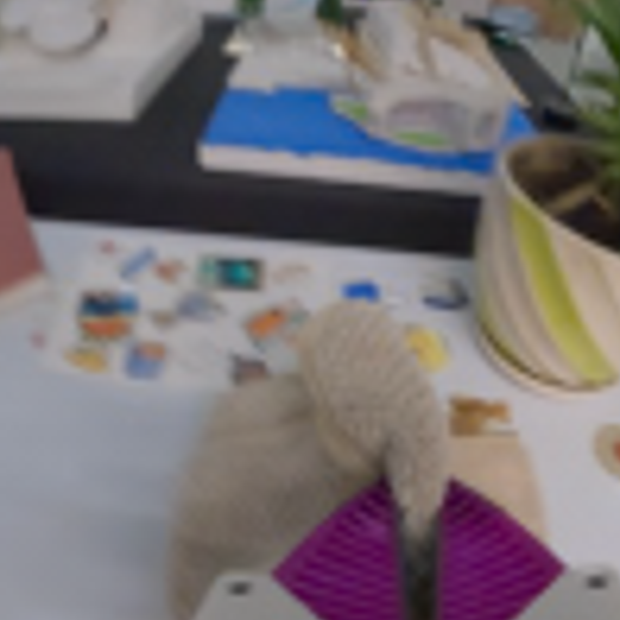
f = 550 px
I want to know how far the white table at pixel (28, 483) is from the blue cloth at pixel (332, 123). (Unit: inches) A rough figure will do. around 22 in
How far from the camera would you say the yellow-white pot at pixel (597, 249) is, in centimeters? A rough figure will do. around 28 cm
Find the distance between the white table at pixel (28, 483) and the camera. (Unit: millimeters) around 301 mm
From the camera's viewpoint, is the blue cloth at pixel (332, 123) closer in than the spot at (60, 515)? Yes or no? no
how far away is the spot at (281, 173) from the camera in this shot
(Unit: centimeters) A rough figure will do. around 62 cm
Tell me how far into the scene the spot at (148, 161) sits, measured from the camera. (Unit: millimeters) around 628 mm
